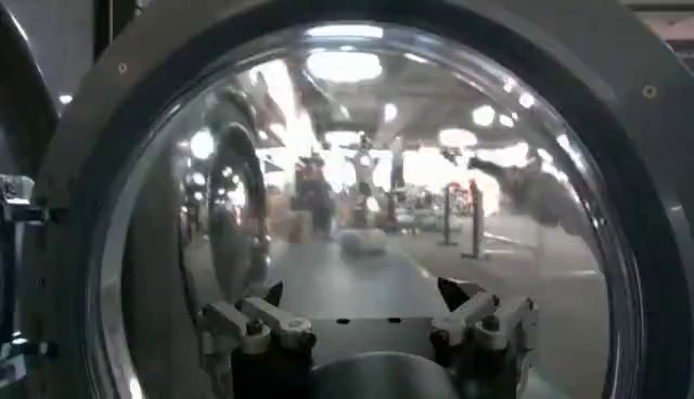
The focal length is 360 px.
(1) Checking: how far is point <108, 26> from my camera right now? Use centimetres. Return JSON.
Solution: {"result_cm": 38.2}
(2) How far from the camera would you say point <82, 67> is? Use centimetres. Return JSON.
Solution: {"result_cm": 35.5}
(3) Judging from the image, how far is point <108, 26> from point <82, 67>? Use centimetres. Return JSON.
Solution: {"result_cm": 6.1}
